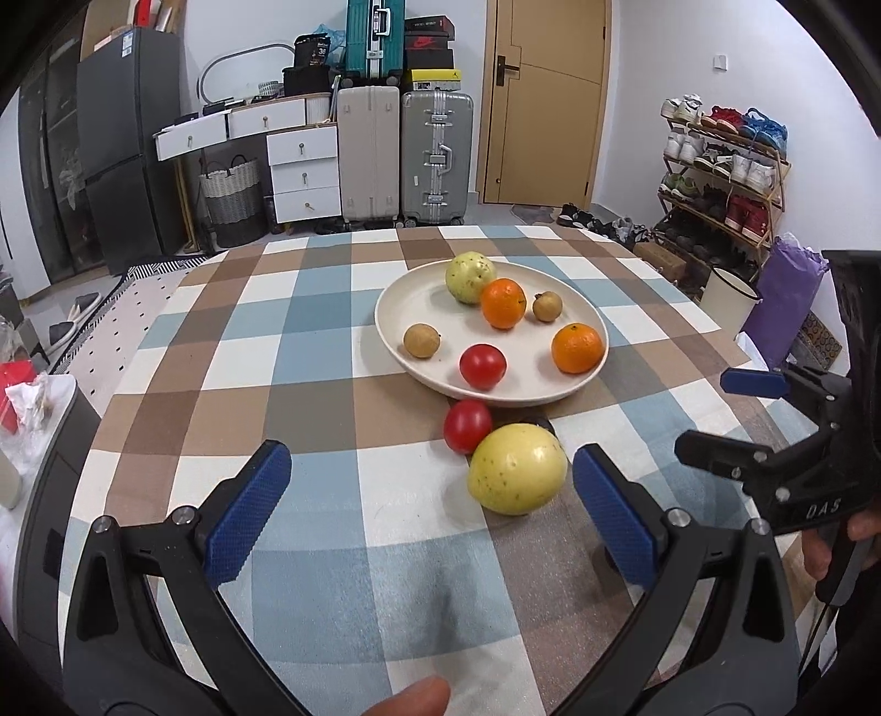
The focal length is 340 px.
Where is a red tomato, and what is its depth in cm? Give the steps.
Pixel: (469, 421)
Opposite edges: (448, 445), (484, 405)
Size in pixels = sqrt((484 - 448)^2 + (445 - 405)^2) = 54 px
Real size: about 3.7 cm
Distance = focal length * real size / size in pixels = 340 * 3.7 / 54 = 23.3 cm
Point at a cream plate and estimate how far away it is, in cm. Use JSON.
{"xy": [420, 297], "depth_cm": 37.9}
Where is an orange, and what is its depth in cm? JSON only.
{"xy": [576, 346], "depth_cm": 27.5}
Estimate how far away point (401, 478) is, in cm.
21.8
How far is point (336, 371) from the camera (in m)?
0.296
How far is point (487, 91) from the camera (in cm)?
206.5
